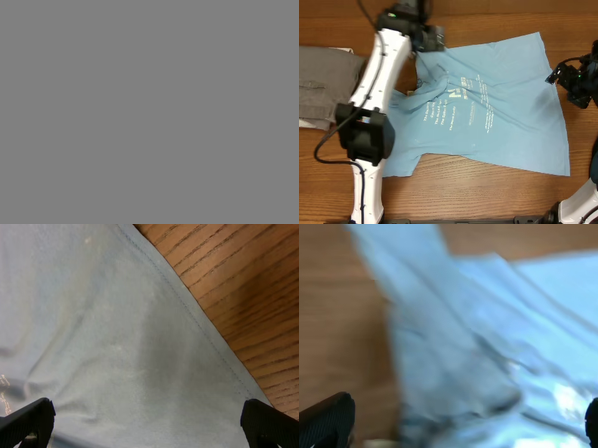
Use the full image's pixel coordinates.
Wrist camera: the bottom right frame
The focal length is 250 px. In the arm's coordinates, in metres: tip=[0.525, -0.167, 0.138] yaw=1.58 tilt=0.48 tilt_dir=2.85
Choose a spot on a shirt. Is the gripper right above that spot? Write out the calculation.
Shirt: at (456, 357)
Spot straight below the gripper: (448, 354)
Error right in the picture ≈ 0.008 m
Error up in the picture ≈ -0.002 m
Picture right, in the arm's axes = (cos(yaw), sin(yaw)) = (cos(1.58), sin(1.58)) = (-0.009, 1.000)
Picture up, in the arm's axes = (-sin(yaw), cos(yaw)) = (-1.000, -0.009)
Move = error right × picture right + error up × picture up = 0.008 × (-0.009, 1.000) + (-0.002) × (-1.000, -0.009) = (0.002, 0.008) m
New position = tip + move = (0.525, -0.167) + (0.002, 0.008) = (0.527, -0.159) m
Length of the move = √(0.002² + 0.008²) = 0.008 m
Lined up (within 0.02 m)? 0.008 < 0.02, so yes
